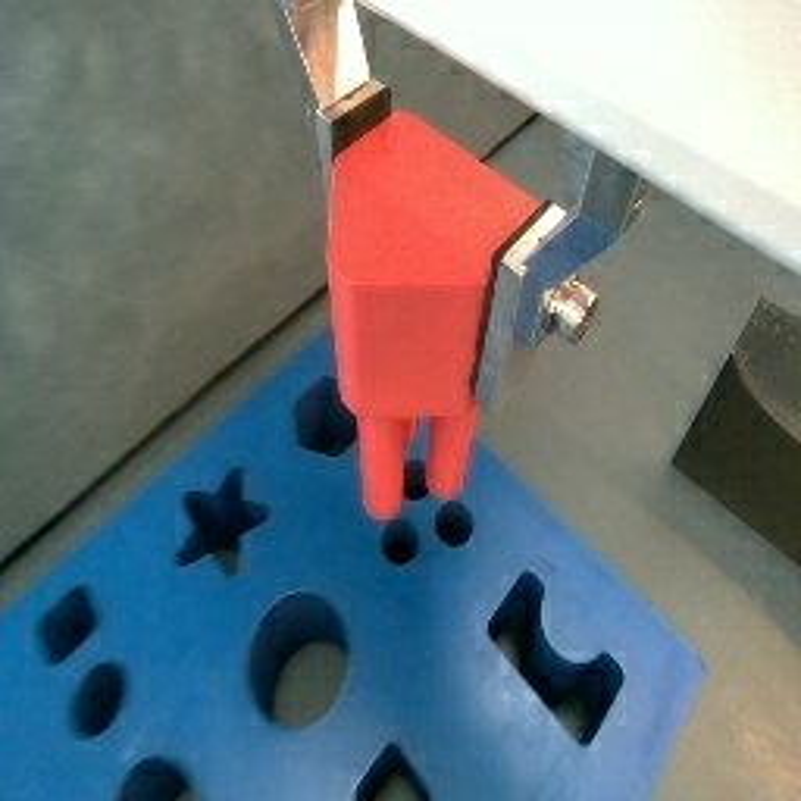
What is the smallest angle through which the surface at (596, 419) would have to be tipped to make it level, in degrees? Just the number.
0
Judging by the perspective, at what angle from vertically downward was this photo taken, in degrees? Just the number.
40
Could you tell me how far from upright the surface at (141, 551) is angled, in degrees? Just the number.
89
